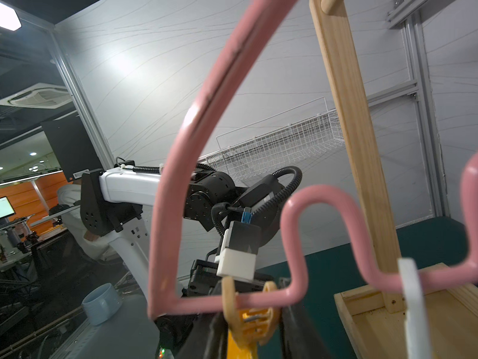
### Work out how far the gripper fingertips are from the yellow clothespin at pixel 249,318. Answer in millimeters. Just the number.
17

